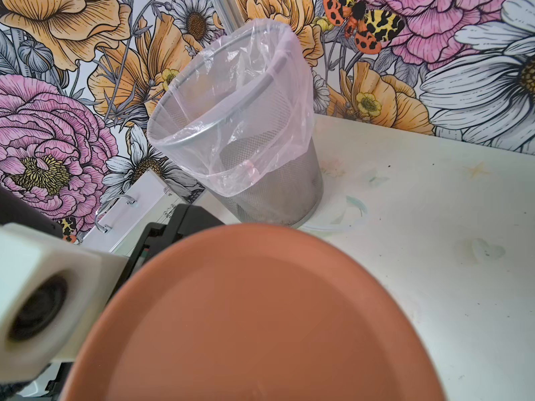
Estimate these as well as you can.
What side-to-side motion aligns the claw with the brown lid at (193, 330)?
16 mm left

